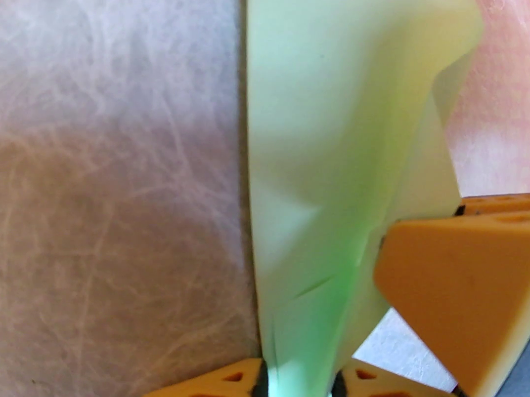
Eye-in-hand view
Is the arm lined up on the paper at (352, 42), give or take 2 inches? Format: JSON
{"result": false}
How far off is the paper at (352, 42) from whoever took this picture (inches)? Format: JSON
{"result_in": 3.3}
